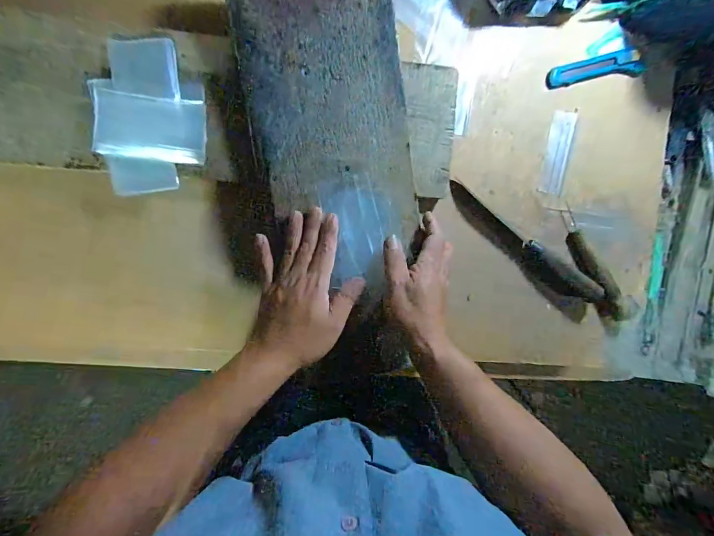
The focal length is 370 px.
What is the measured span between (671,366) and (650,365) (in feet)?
0.088

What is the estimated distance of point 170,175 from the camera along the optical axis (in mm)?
414

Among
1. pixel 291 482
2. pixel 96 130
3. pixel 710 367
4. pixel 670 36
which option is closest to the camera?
pixel 291 482

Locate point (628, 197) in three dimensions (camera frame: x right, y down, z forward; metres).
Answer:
(0.378, -0.098, 0.512)

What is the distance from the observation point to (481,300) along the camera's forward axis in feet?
1.662

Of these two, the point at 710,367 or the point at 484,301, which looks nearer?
the point at 484,301

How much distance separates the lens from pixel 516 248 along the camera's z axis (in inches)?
19.57

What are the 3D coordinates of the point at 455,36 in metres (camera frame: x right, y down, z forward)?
(0.129, -0.304, 0.483)

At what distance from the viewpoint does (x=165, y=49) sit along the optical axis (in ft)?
1.334

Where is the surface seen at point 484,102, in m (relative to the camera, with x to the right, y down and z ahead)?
(0.170, -0.221, 0.490)

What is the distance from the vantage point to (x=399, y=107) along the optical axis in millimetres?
424

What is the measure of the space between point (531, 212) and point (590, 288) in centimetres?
13.0

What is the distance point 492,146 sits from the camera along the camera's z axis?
0.497 metres

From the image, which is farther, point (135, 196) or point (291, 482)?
point (135, 196)

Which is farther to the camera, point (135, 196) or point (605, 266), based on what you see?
point (605, 266)

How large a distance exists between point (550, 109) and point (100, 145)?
55.1 centimetres

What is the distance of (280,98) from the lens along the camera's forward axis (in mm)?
406

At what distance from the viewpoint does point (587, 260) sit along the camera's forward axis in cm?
50.8

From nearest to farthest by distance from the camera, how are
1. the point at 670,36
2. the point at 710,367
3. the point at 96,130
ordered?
1. the point at 96,130
2. the point at 670,36
3. the point at 710,367

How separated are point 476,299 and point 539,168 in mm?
200

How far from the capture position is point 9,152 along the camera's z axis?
397 mm

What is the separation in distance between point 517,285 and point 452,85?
0.276 metres

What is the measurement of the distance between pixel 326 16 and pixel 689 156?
0.557 m
